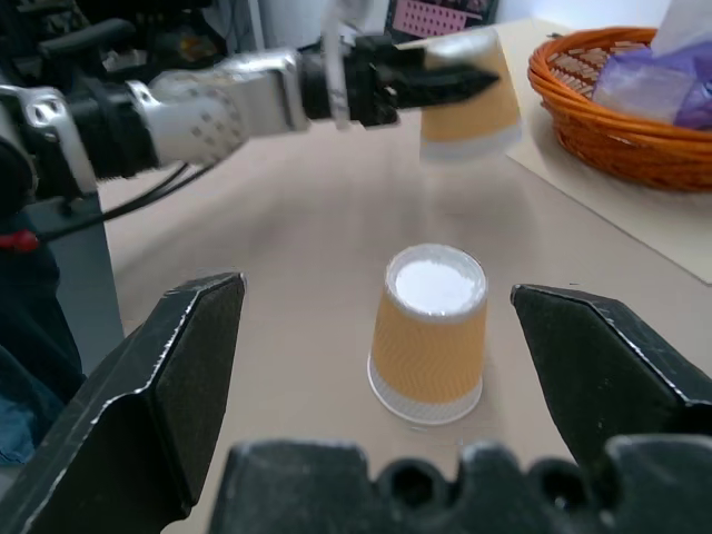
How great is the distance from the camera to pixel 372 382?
27.0cm

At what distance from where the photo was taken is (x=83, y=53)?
1.08 meters

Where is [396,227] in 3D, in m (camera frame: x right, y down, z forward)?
(0.040, -0.033, 0.379)

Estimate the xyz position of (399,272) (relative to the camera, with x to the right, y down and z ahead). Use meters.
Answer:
(0.026, 0.003, 0.230)

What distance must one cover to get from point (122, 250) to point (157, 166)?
0.347 ft

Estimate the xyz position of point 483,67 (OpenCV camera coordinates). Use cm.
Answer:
(9.4, -14.0, 30.7)

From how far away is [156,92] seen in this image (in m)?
0.29

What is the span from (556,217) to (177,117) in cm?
31.5

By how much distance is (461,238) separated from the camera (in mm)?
366

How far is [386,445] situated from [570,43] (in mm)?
504

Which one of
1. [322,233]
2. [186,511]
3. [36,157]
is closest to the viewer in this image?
[186,511]

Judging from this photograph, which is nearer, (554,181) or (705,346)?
(705,346)

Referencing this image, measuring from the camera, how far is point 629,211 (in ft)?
1.26

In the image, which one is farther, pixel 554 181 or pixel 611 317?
pixel 554 181

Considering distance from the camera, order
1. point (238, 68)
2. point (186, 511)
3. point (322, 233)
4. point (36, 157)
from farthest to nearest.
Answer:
1. point (322, 233)
2. point (238, 68)
3. point (36, 157)
4. point (186, 511)

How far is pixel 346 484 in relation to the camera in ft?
0.16

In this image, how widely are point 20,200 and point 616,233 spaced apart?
1.405ft

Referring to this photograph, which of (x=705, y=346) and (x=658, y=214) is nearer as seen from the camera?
(x=705, y=346)

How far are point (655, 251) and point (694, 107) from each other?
18.0 centimetres

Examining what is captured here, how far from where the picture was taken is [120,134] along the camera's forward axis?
0.27 m

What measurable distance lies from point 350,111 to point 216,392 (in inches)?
10.77

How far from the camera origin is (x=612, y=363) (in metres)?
0.07

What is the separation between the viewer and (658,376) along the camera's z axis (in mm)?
62
